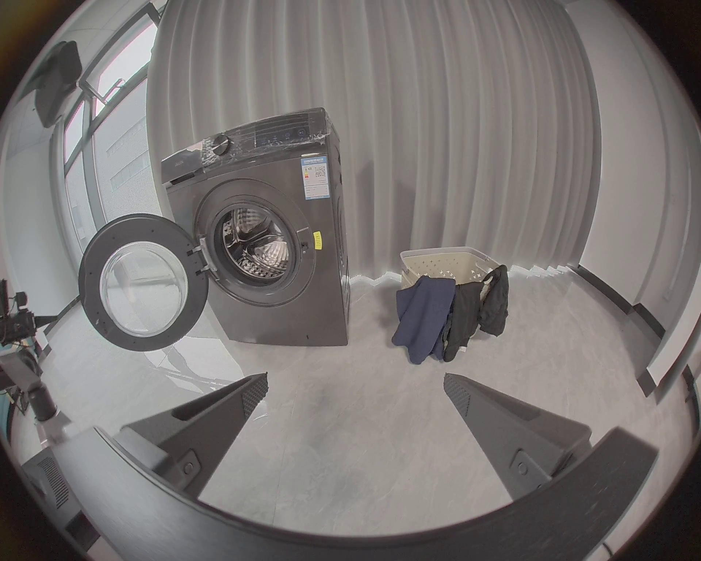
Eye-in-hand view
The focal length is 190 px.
Question: Kindly provide the distance between the surface at (x=489, y=142) and the surface at (x=275, y=179).
Answer: approx 1162 millimeters

Question: how far away is the surface at (x=489, y=142) from the camera in this shot
Answer: Approximately 784 millimeters.

Question: Is the surface at (x=275, y=179) out past 200 millimeters from the camera?
Answer: yes

Question: how much further back is the surface at (x=445, y=166) compared to the surface at (x=251, y=440)
Answer: Looks like 418 millimeters.

Question: What's the depth to the surface at (x=181, y=272)?
Answer: 511 millimeters from the camera.

Question: The surface at (x=445, y=166) is how far from the surface at (x=251, y=440)?
Answer: Best guess: 1474 millimeters.

